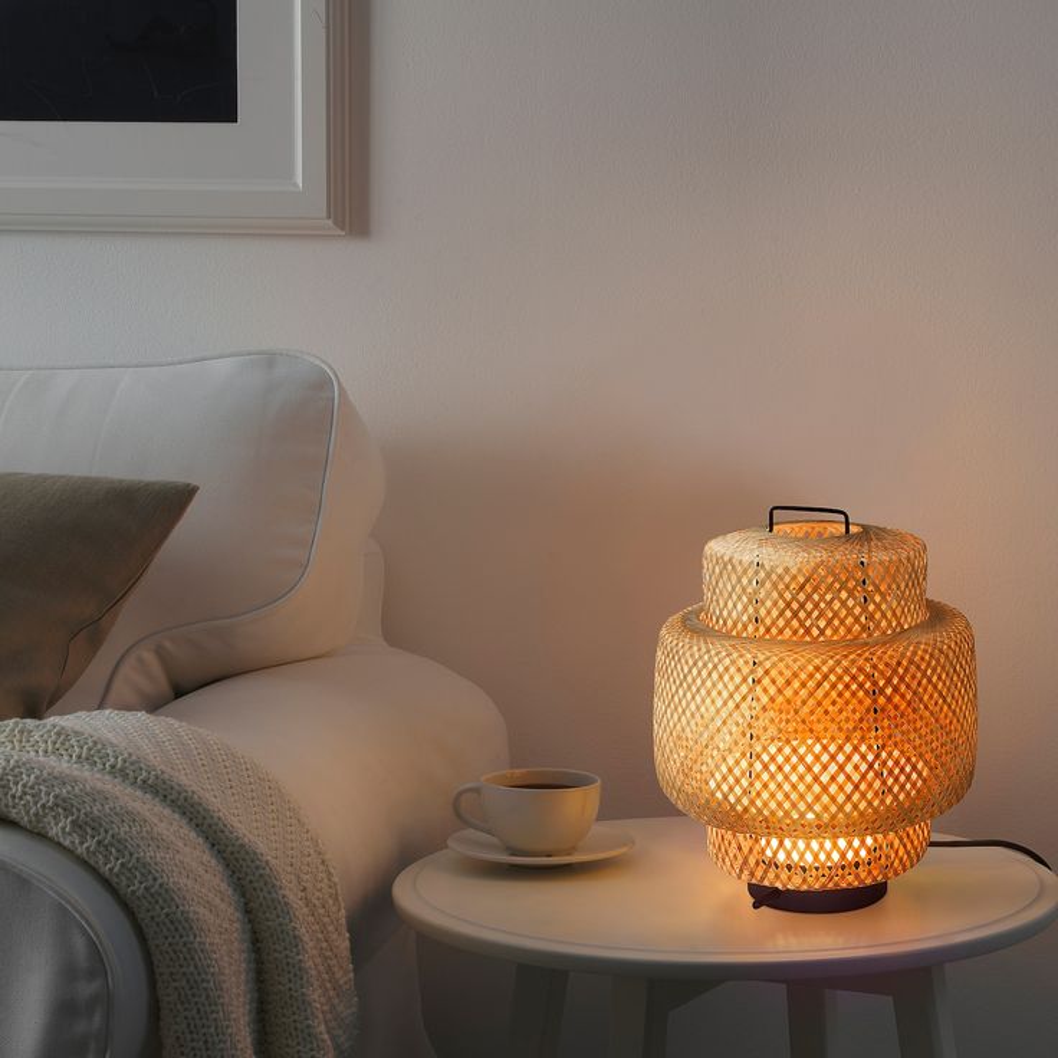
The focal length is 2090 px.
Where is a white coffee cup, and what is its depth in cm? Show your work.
Location: (534, 808)
Opposite edges: (452, 807), (598, 810)
Span in the image = √((598 - 452)² + (810 - 807)²) = 146 px
True span ≈ 14.5 cm
Distance = focal length × true span / span in the image = 2090 × 14.5 / 146 = 207.6 cm
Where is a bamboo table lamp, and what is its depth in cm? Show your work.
Location: (815, 710)
Opposite edges: (815, 509), (815, 909)
Span in the image = 909 - 509 = 400 px
True span ≈ 37.6 cm
Distance = focal length × true span / span in the image = 2090 × 37.6 / 400 = 196.5 cm
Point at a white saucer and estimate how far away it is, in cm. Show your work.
Location: (580, 856)
Opposite edges: (449, 847), (634, 843)
Span in the image = √((634 - 449)² + (847 - 843)²) = 185 px
True span ≈ 18.8 cm
Distance = focal length × true span / span in the image = 2090 × 18.8 / 185 = 212.4 cm
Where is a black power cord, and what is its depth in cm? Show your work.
Location: (994, 845)
Opposite edges: (930, 841), (1050, 864)
Span in the image = √((1050 - 930)² + (864 - 841)²) = 122 px
True span ≈ 12.3 cm
Distance = focal length × true span / span in the image = 2090 × 12.3 / 122 = 210.7 cm
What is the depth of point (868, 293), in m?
2.58
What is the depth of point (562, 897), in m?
2.00
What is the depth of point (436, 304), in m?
2.66
